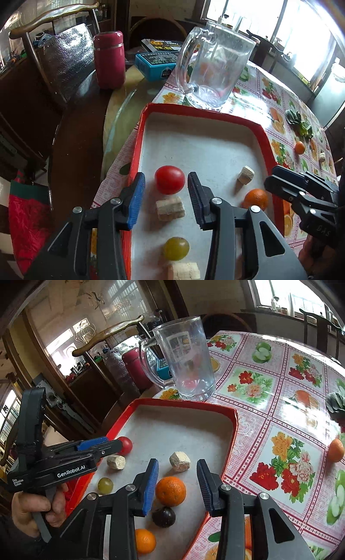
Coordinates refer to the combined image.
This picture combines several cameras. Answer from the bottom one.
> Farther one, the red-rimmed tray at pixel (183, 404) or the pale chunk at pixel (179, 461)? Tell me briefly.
That's the red-rimmed tray.
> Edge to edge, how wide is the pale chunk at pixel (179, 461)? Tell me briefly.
It measures about 2.3 centimetres.
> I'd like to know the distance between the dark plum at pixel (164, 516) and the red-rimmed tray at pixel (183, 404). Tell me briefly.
Around 16.9 centimetres.
